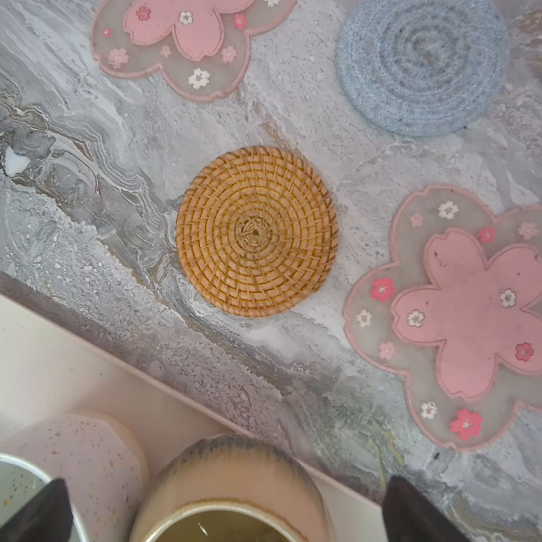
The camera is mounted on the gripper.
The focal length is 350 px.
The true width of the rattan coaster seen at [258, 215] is 0.107m.
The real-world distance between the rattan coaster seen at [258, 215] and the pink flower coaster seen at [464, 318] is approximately 0.144m.
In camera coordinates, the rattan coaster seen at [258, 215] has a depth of 0.238m.
